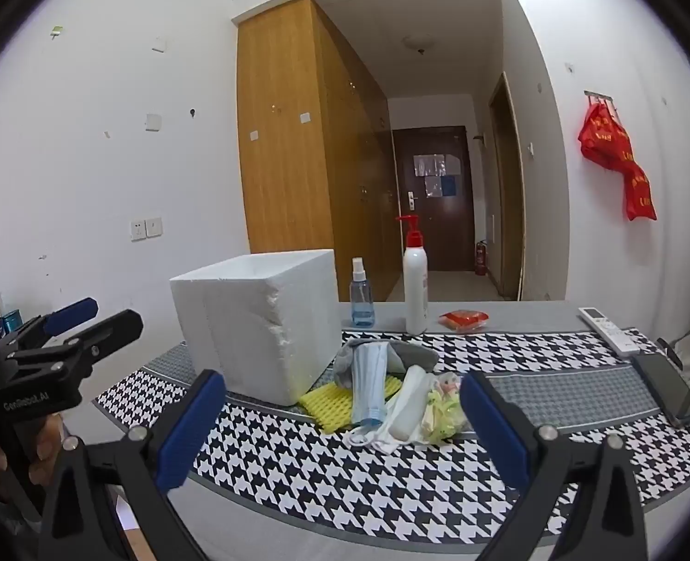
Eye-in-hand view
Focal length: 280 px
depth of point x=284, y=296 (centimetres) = 29.5
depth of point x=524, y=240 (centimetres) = 182.9
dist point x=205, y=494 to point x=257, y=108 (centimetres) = 188.3
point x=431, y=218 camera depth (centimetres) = 373.8
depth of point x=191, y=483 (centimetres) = 18.8
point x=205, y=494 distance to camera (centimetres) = 17.8
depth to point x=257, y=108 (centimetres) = 148.8
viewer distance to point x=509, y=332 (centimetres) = 42.4
